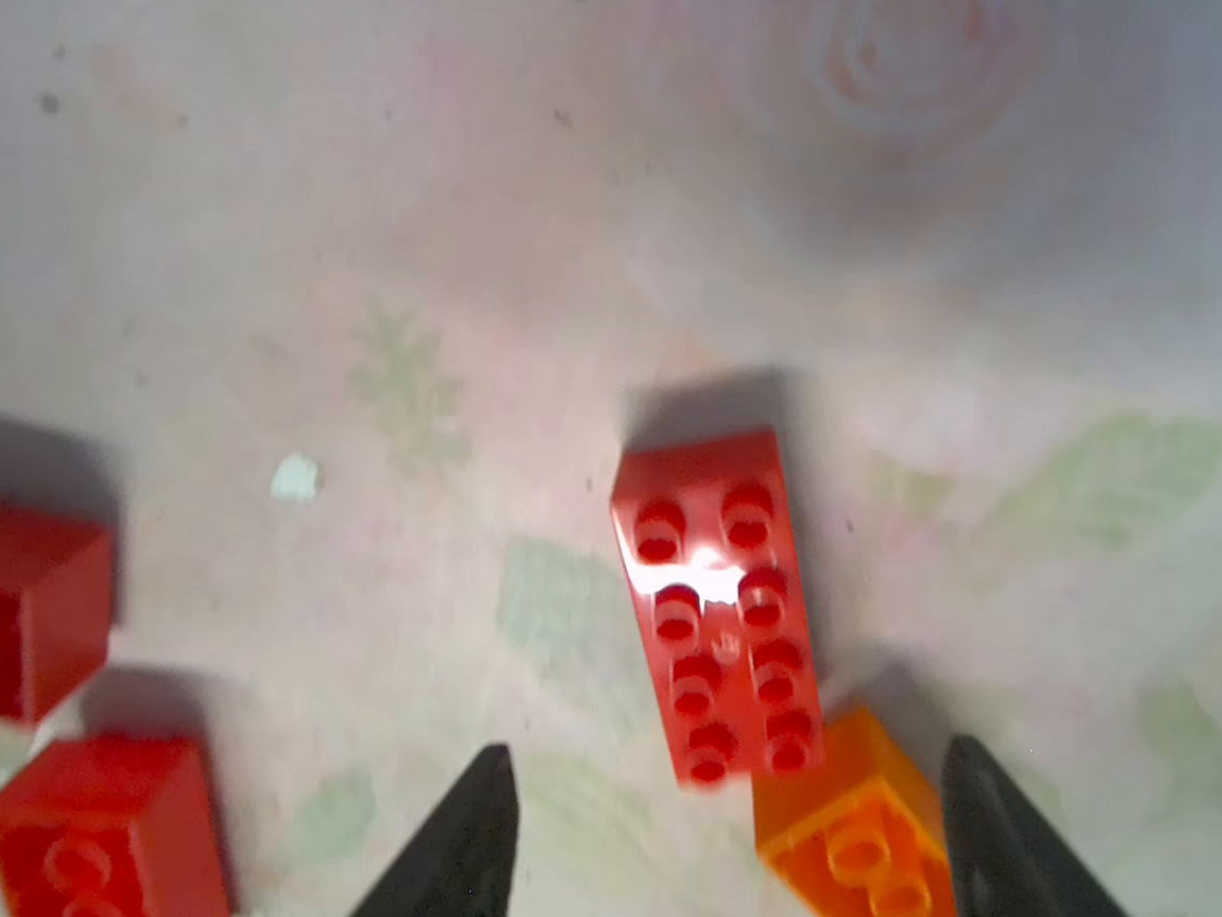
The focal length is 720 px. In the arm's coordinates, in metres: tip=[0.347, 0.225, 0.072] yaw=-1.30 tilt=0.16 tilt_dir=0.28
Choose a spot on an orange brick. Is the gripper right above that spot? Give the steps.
Orange brick: at (846, 819)
Spot straight below the gripper: (716, 597)
Error right in the image ~ 0.028 m
Error up in the image ~ -0.053 m
Image right, in the arm's axes = (cos(yaw), sin(yaw)) = (cos(-1.30), sin(-1.30)) = (0.267, -0.964)
Image up, in the arm's axes = (-sin(yaw), cos(yaw)) = (0.964, 0.267)
Move = error right * image right + error up * image up = 0.028 * (0.267, -0.964) + (-0.053) * (0.964, 0.267) = (-0.044, -0.041) m
New position = tip + move = (0.347, 0.225) + (-0.044, -0.041) = (0.303, 0.184) m
Distance to move = sqrt((-0.044)**2 + (-0.041)**2) = 0.060 m
Lined up (within 0.02 m)? 0.060 >= 0.02, so no
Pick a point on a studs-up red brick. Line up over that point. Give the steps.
Studs-up red brick: at (697, 505)
Spot straight below the gripper: (716, 597)
Error right in the image ~ -0.004 m
Error up in the image ~ 0.017 m
Image right, in the arm's axes = (cos(yaw), sin(yaw)) = (cos(-1.30), sin(-1.30)) = (0.267, -0.964)
Image up, in the arm's axes = (-sin(yaw), cos(yaw)) = (0.964, 0.267)
Move = error right * image right + error up * image up = -0.004 * (0.267, -0.964) + 0.017 * (0.964, 0.267) = (0.015, 0.008) m
New position = tip + move = (0.347, 0.225) + (0.015, 0.008) = (0.362, 0.233) m
Distance to move = sqrt(0.015**2 + 0.008**2) = 0.017 m
Lined up already (within 0.02 m)? 0.017 < 0.02, so yes
